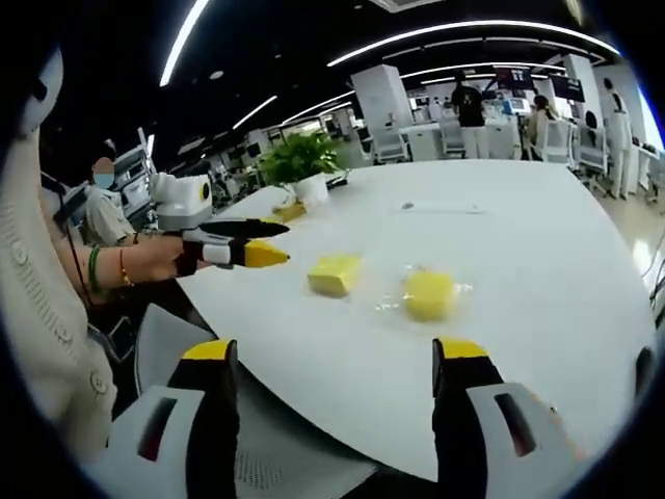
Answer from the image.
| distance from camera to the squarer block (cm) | 40.2 |
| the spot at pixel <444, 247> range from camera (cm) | 42.3 |
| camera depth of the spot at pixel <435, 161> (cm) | 100.4 |
